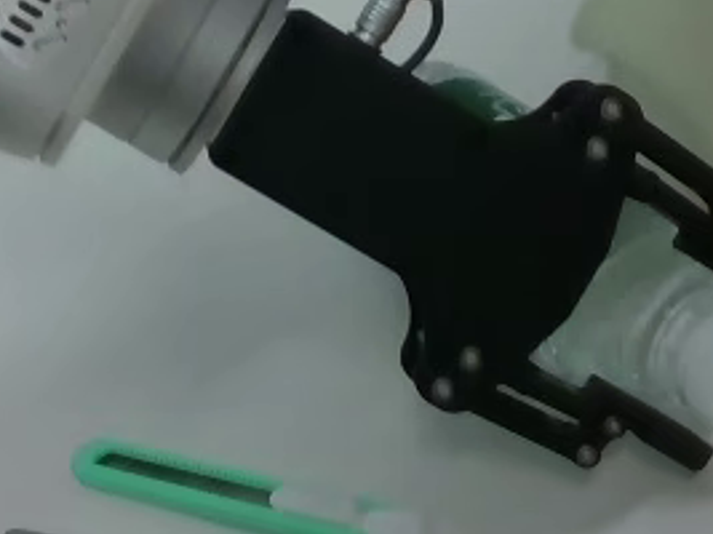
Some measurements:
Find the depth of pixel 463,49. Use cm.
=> 62.5 centimetres.
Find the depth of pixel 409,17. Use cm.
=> 65.7 centimetres.
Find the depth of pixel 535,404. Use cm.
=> 43.0 centimetres.
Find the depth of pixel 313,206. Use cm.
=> 39.2 centimetres.
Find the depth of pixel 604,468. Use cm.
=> 43.8 centimetres.
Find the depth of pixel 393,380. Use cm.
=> 48.9 centimetres.
